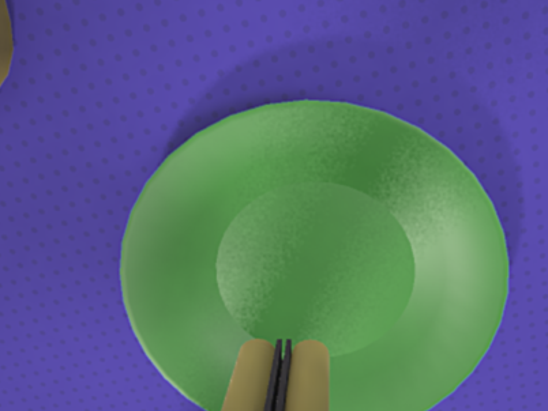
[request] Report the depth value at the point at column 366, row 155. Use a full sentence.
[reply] Along the camera's viewing axis, the point at column 366, row 155 is 18.0 cm out.
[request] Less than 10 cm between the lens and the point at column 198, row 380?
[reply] no
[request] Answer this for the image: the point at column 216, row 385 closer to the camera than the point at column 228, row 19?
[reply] no
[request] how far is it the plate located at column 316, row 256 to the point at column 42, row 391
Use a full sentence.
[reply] As the crow flies, the plate located at column 316, row 256 to the point at column 42, row 391 is 20.0 cm.
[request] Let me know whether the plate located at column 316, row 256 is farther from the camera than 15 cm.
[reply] yes
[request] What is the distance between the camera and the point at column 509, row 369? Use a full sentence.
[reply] The point at column 509, row 369 lies at roughly 22.4 cm from the camera.
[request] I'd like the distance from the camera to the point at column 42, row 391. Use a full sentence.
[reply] The point at column 42, row 391 is at a depth of 27.3 cm.
